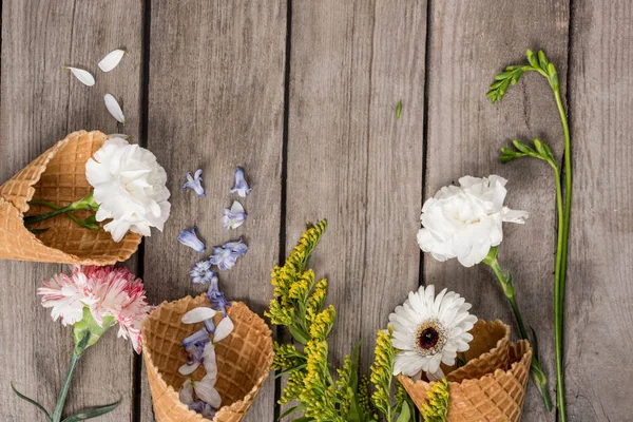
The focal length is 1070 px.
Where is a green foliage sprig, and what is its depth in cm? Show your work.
Pixel: (562, 205)
Endpoints: (528, 50), (566, 417)
Size in pixels = sqrt((566 - 528)^2 + (417 - 50)^2) = 369 px
Real size ≈ 28.5 cm
Depth = focal length * real size / size in pixels = 1070 * 28.5 / 369 = 82.6 cm
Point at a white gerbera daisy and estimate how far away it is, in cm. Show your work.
Pixel: (430, 331)
Endpoints: (396, 375), (455, 293)
Size in pixels = sqrt((455 - 396)^2 + (375 - 293)^2) = 101 px
Real size ≈ 7.5 cm
Depth = focal length * real size / size in pixels = 1070 * 7.5 / 101 = 79.5 cm
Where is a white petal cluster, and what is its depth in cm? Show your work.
Pixel: (466, 219)
Endpoints: (422, 249), (506, 192)
Size in pixels = sqrt((506 - 422)^2 + (249 - 192)^2) = 102 px
Real size ≈ 7.4 cm
Depth = focal length * real size / size in pixels = 1070 * 7.4 / 102 = 77.6 cm
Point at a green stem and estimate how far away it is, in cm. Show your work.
Pixel: (521, 325)
Endpoints: (492, 249), (551, 409)
Size in pixels = sqrt((551 - 492)^2 + (409 - 249)^2) = 171 px
Real size ≈ 12.9 cm
Depth = focal length * real size / size in pixels = 1070 * 12.9 / 171 = 80.7 cm
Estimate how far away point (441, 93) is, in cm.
85.4
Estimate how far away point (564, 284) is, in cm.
84.6
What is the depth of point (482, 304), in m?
0.85
